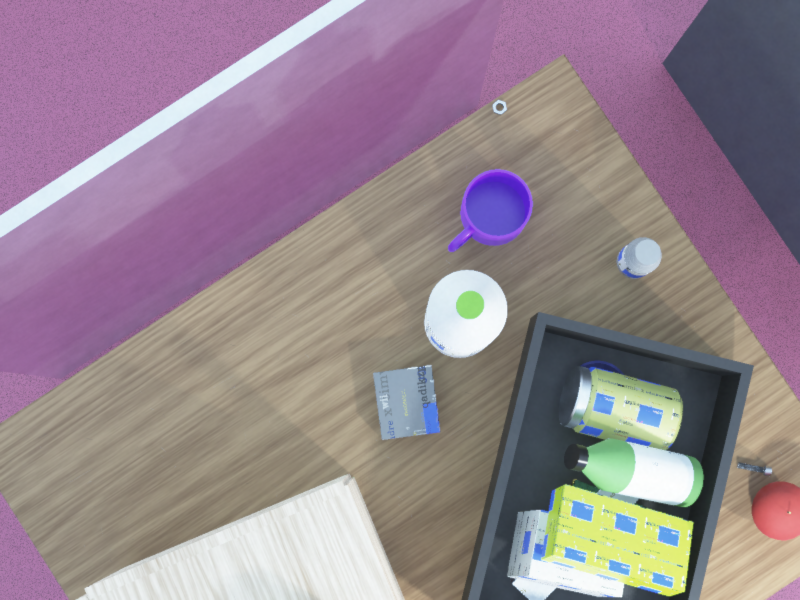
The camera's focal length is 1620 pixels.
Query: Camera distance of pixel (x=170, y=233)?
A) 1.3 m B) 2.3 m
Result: B
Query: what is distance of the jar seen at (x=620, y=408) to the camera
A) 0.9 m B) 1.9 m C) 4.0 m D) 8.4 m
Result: B
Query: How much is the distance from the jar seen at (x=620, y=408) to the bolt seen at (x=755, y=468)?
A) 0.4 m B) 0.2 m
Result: B
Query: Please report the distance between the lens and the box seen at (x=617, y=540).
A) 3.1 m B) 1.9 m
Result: B
